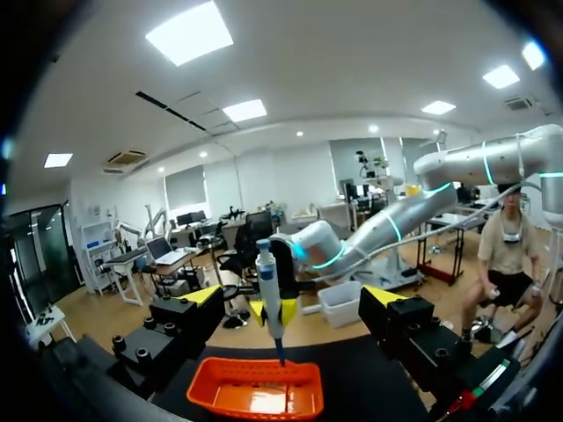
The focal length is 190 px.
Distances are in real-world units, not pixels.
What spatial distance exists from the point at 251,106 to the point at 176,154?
7.041 ft

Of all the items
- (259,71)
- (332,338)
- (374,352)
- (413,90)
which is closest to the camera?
(374,352)

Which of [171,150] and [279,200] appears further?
[279,200]

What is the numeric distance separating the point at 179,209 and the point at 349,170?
206.45 inches

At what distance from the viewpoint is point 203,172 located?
492.5 centimetres

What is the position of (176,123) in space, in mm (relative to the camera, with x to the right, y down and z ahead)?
(-1769, -1499, 2216)

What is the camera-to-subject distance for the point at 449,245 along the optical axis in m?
2.425

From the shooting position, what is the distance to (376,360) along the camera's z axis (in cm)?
36.0

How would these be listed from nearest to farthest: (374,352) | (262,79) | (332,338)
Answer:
(374,352) → (332,338) → (262,79)

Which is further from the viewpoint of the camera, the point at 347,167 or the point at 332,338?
the point at 347,167

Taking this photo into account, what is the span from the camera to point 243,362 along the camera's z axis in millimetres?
351

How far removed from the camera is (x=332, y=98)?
2.450 meters

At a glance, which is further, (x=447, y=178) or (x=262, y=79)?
(x=262, y=79)

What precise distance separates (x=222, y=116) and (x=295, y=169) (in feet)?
8.686

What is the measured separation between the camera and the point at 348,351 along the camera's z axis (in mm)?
427

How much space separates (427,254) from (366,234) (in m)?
2.847

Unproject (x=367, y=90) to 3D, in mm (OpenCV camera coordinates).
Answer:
(1140, -1931, 2106)

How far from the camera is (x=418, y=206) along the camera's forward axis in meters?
0.415

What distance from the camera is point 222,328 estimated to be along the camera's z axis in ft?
5.244

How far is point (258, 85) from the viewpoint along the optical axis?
1.853 m

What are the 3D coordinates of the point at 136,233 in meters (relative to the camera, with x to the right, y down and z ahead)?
(-2.071, 0.181, 1.885)

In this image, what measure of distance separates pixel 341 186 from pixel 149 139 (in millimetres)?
4648

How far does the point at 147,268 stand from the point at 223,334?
1.014 meters
